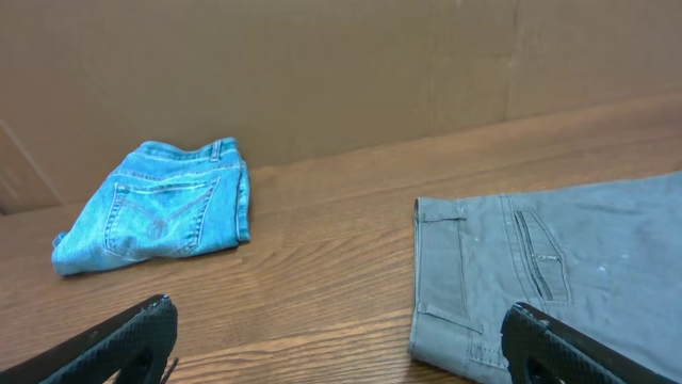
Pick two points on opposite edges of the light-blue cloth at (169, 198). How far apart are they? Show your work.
Actual span ≈ 21.8 cm
Edge pixels: (81, 213), (248, 186)
Span in the image = √((248 − 81)² + (213 − 186)²) = 169 px
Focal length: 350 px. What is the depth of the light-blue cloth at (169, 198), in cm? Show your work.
Depth = focal length × actual span ÷ span in the image = 350 × 21.8 ÷ 169 = 45.1 cm
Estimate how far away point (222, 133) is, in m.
0.579
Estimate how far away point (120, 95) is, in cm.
52.5
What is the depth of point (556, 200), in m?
0.408
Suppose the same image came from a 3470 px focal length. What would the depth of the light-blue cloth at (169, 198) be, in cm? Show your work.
Depth = focal length × actual span ÷ span in the image = 3470 × 21.8 ÷ 169 = 447.6 cm
